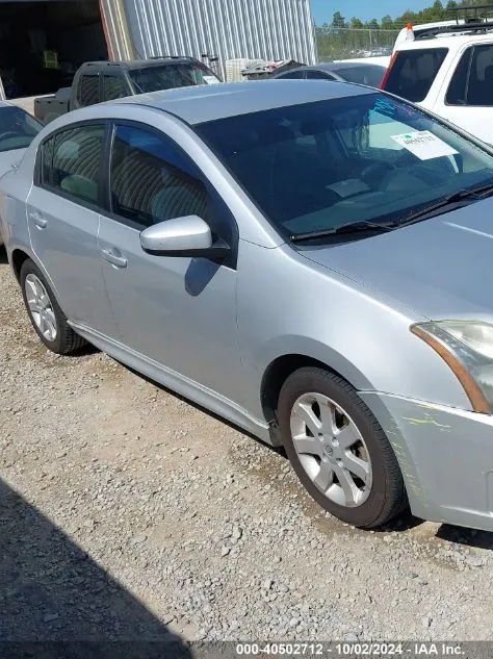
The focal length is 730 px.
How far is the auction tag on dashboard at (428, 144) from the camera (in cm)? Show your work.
Edges: (391, 137), (457, 153)
Physical size ≈ 35.9 cm
Size in pixels = √((457 − 391)² + (153 − 137)²) = 68 px
Depth = focal length × physical size / size in pixels = 730 × 35.9 / 68 = 385.4 cm
